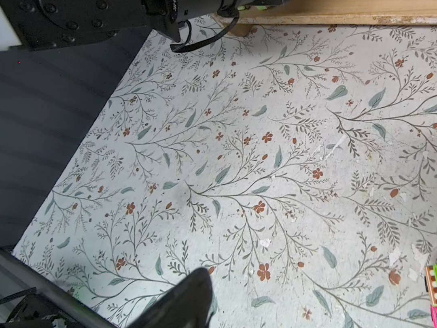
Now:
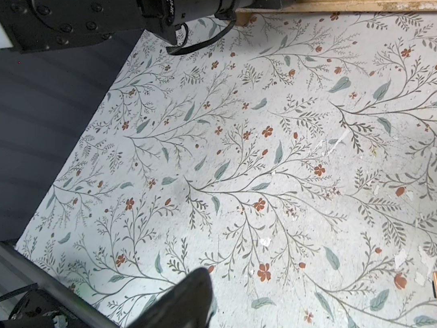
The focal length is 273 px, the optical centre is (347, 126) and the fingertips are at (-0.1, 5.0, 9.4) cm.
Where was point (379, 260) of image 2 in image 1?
[374, 258]
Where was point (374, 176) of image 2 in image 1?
[369, 179]
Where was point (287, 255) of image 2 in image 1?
[286, 255]
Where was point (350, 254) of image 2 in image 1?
[346, 253]
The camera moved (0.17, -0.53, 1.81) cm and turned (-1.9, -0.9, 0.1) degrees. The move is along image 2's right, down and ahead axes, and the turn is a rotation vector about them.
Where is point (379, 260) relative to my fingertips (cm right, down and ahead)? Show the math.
In image 1: (374, 258)
Lens distortion: small
Corrected for the turn = (374, 258) rotated by (1.9, 0.9, -0.1) degrees = (378, 247)
Parallax in y = 247 - 260 = -13 px
Pixels from centre = 247 - 126 = 121 px
Depth = (focal length × move down - pixels from centre × move ahead) / parallax = (273 × (-0.53) - 121 × 1.81) / (-13) = (-144.69 - 219.01) / (-13) = -363.7 / (-13) = 28.0 cm
Right of the camera ≈ 3.3 cm
Down from the camera ≈ 12.9 cm
Offset = (right, down, depth) - fingertips = (3.3, 12.9, 28.0) - (-0.1, 5.0, 9.4) = (3.4, 7.9, 18.6) cm
Would closing now pinch that exact spot? no
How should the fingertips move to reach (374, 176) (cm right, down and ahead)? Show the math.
In image 1: (369, 179)
Lens distortion: small
Corrected for the turn = (369, 179) rotated by (1.9, 0.9, -0.1) degrees = (373, 170)
Parallax in y = 170 - 176 = -6 px, too small to triangulate
Depth ≈ 30.9 cm
Right of the camera ≈ 3.0 cm
Down from the camera ≈ 5.3 cm
Offset = (right, down, depth) - fingertips = (3.0, 5.3, 30.9) - (-0.1, 5.0, 9.4) = (3.1, 0.3, 21.5) cm
Would closing now pinch that exact spot? no
